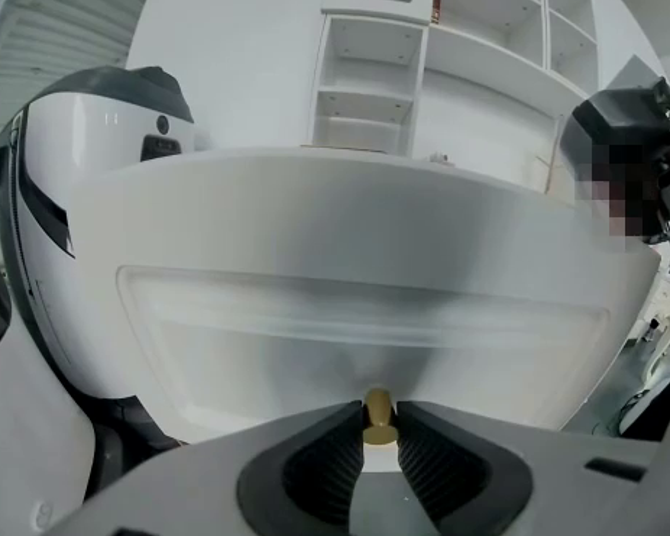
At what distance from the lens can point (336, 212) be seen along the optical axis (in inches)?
3.98

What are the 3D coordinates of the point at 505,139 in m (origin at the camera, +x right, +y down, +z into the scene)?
(0.657, -0.552, 0.669)

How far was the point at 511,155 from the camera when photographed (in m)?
0.681

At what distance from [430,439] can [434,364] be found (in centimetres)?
4.3

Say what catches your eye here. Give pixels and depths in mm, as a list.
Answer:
- small brass knob (379,417): 92 mm

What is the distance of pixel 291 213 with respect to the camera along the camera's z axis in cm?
10.4

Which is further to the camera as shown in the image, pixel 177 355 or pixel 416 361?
pixel 177 355

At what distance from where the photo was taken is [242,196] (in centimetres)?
10.5

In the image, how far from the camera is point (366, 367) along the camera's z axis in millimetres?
108

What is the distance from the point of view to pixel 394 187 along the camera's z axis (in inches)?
3.77

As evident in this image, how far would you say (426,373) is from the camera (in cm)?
10.4

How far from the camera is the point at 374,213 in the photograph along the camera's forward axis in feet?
0.324

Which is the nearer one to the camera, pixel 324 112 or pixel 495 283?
pixel 495 283

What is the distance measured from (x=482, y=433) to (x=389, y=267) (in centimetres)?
8.1

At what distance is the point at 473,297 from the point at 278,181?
0.112 meters

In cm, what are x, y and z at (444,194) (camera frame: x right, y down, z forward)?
(5.0, -3.6, 9.3)

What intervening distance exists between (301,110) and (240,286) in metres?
0.883
